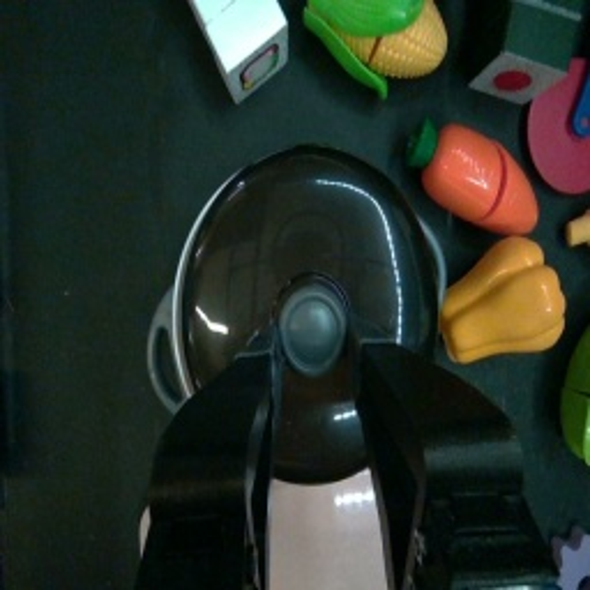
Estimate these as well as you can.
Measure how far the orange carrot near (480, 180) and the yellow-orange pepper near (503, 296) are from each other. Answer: 5.1 centimetres
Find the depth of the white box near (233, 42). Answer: 19.7 centimetres
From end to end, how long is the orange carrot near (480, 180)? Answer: 7.9 centimetres
